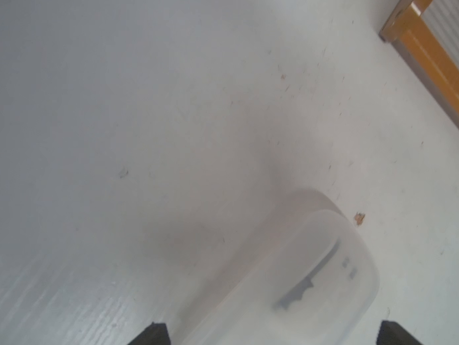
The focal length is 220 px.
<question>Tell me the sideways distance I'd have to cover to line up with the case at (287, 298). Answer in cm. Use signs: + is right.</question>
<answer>+1.9</answer>
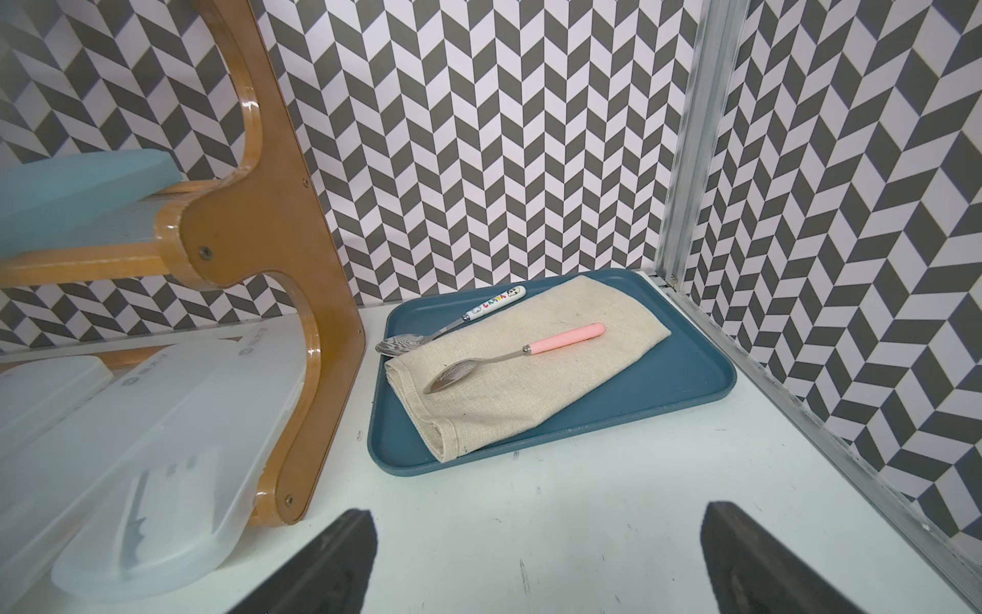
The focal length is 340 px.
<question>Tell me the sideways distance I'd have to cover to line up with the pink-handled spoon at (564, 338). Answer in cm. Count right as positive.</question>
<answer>+5.4</answer>
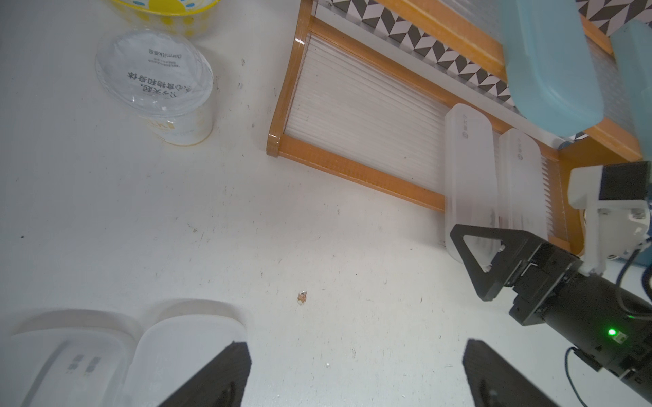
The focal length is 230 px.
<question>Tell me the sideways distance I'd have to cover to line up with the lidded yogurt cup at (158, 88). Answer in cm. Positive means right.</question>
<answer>-14.0</answer>
